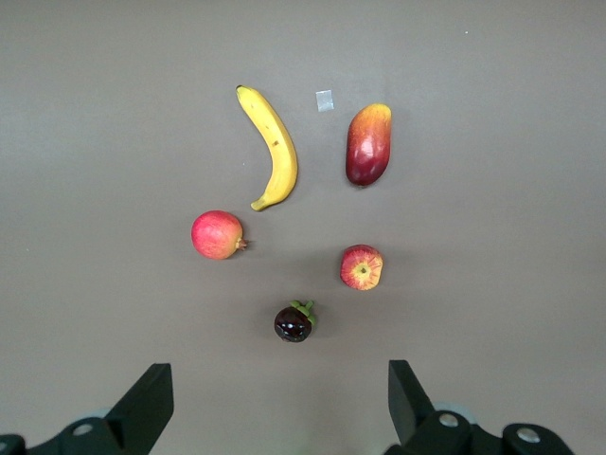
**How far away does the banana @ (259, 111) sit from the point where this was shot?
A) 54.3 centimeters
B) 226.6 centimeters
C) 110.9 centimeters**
A)

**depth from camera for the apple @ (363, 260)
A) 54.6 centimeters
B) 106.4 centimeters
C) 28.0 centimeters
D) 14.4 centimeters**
A)

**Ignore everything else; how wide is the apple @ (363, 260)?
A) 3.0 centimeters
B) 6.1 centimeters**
B)

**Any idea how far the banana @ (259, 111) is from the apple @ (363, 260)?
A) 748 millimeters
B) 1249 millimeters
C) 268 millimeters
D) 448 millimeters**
C)

